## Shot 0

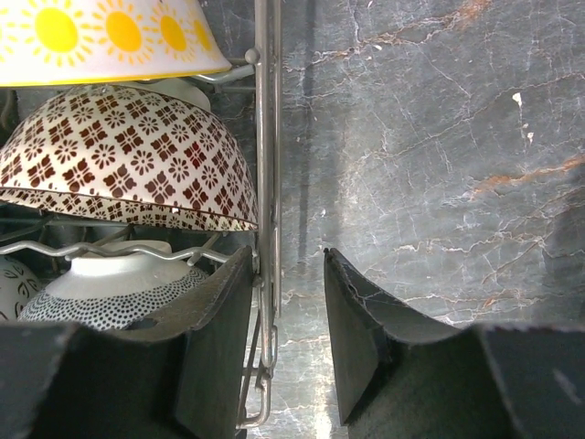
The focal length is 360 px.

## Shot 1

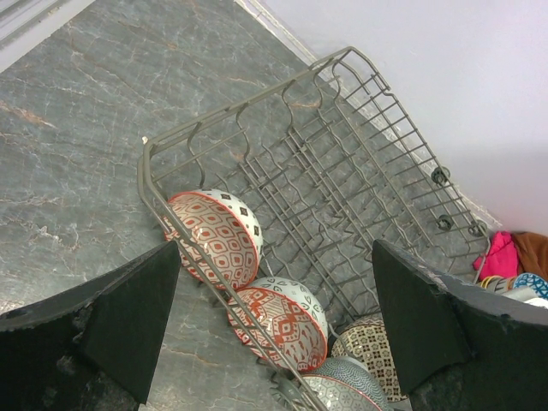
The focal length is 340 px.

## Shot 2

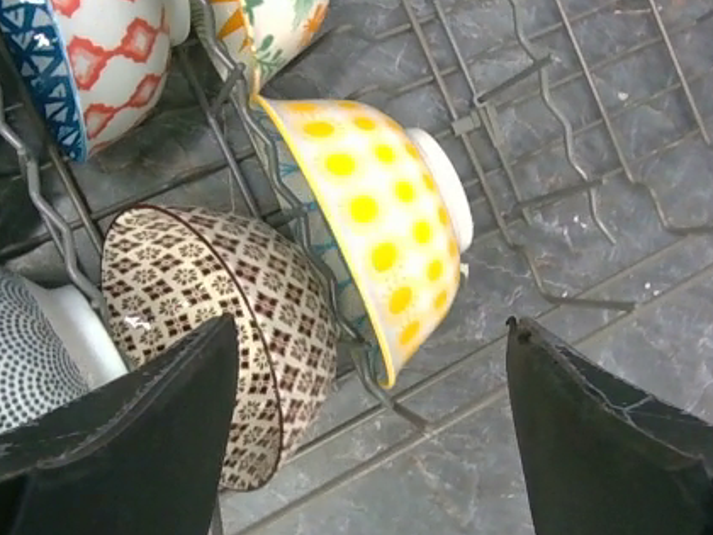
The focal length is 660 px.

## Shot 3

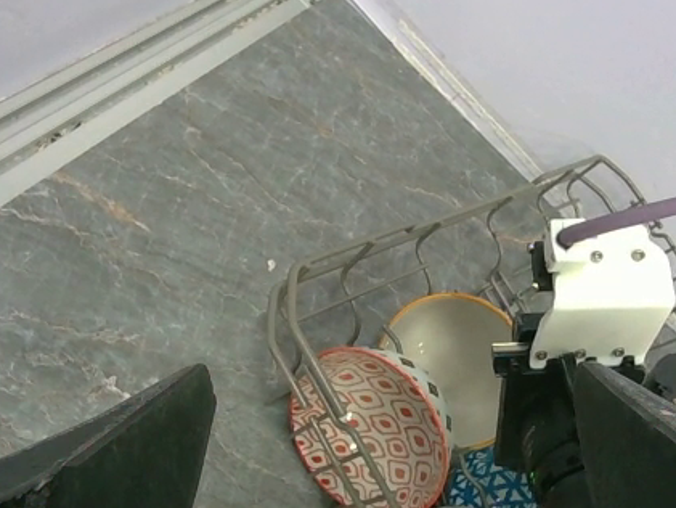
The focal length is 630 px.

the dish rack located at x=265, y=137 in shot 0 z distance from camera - 122 mm
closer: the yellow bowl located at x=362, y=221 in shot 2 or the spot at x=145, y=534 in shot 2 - The spot at x=145, y=534 in shot 2
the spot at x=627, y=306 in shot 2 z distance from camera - 372 mm
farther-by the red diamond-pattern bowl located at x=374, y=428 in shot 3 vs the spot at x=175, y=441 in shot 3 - 251 mm
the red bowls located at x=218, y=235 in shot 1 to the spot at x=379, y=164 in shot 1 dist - 407 mm
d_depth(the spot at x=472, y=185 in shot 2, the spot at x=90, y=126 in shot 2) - 124 mm
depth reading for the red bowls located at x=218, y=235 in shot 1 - 350 mm
